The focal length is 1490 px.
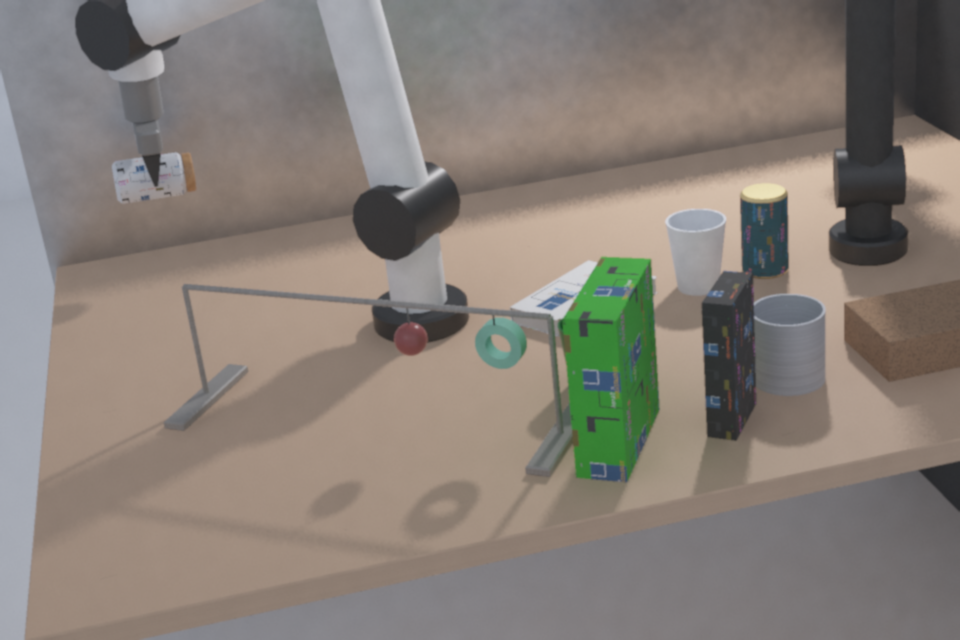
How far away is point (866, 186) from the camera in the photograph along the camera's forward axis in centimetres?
206.2

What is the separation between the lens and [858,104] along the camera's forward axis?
2.03 m

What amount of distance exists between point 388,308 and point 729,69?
84.0cm

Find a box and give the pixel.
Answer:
(612,368)

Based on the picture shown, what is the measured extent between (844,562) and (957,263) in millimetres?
782

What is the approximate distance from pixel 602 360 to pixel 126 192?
0.93 metres

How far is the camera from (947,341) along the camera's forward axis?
5.892 ft

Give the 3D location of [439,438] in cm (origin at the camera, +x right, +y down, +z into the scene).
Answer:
(-4.9, 14.3, 179.0)

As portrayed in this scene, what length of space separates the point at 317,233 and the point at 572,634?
0.82 metres

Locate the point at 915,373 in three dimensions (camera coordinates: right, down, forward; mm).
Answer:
(529, 65, 1804)

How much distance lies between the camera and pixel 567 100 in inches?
98.22

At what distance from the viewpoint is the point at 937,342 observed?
5.883ft

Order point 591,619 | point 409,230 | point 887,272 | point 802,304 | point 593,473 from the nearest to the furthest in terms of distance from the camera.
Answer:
point 593,473 < point 802,304 < point 409,230 < point 887,272 < point 591,619

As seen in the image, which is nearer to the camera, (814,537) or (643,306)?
(643,306)

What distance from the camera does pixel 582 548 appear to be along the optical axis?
9.162 feet

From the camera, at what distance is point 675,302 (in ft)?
6.76

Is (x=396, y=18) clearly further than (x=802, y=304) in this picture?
Yes

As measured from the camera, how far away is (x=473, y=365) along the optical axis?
1.95 m
